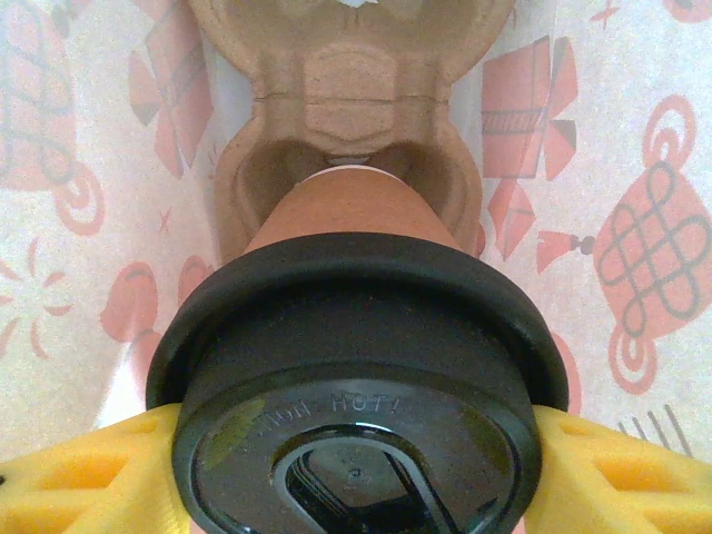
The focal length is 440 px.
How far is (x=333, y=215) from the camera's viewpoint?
0.112 metres

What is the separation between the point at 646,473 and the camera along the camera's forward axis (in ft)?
0.230

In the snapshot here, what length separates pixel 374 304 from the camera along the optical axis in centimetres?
7.3

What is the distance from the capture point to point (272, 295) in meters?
0.076

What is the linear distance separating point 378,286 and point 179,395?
0.161ft

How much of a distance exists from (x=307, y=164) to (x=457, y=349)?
5.88 inches

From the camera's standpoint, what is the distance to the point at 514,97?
0.635 ft

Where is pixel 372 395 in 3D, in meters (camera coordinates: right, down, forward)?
(0.003, 0.019, 0.066)

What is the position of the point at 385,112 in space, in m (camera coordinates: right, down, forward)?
(0.015, -0.067, 0.188)

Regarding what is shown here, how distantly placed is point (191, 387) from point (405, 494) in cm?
4.4

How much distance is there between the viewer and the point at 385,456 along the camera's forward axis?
7.6 cm

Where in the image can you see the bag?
(623, 167)

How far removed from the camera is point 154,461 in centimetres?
7.3

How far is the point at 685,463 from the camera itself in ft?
0.222

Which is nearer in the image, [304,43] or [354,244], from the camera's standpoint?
[354,244]

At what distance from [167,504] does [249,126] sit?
0.493ft

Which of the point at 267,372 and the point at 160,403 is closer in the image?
the point at 267,372
